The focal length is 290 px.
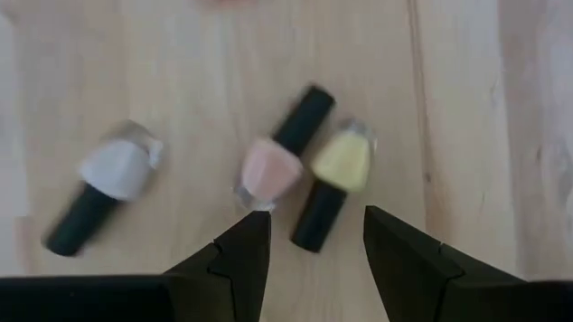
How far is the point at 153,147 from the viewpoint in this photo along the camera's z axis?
0.136m

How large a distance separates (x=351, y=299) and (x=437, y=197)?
0.223ft

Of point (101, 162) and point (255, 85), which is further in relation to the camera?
point (255, 85)

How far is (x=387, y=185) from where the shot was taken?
0.482 feet

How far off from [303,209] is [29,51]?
0.148 m

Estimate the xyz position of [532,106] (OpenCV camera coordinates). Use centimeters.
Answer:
(13.1, -2.9, 15.3)

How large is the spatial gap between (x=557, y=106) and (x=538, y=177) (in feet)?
0.131

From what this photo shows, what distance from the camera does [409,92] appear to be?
5.87 inches

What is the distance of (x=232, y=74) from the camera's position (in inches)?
5.64

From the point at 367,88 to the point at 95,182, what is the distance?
0.132 metres

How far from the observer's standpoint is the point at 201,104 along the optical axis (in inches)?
5.59

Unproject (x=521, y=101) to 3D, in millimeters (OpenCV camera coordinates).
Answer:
(125, -31, 153)

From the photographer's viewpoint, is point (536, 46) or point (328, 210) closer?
point (328, 210)

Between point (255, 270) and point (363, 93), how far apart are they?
10.6 cm

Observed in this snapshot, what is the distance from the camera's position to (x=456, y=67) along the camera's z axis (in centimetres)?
15.1

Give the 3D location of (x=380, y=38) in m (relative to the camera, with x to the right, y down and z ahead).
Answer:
(0.048, -0.062, 0.149)

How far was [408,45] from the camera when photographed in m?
0.150

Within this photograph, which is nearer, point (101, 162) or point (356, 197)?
point (101, 162)

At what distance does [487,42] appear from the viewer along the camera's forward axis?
0.501 feet

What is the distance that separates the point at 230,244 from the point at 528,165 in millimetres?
164

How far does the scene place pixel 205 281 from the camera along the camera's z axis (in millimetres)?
46
